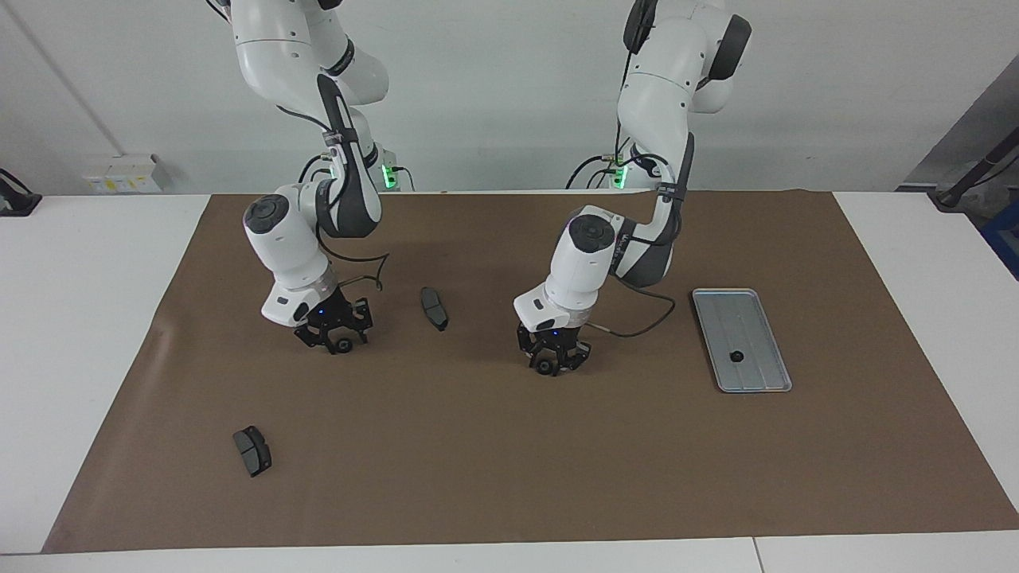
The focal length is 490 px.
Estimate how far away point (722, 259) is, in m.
1.127
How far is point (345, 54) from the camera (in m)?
1.033
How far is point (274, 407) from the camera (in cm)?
90.1
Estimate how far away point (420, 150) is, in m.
1.904
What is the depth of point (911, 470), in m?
0.865
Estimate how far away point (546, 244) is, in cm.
114.8
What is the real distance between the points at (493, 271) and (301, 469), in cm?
54.2
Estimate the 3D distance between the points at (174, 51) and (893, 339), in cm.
210.9
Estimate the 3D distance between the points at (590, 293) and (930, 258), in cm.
95.7
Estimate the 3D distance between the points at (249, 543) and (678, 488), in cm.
70.5
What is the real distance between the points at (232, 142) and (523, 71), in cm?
111.2
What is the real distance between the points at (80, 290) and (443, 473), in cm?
88.6
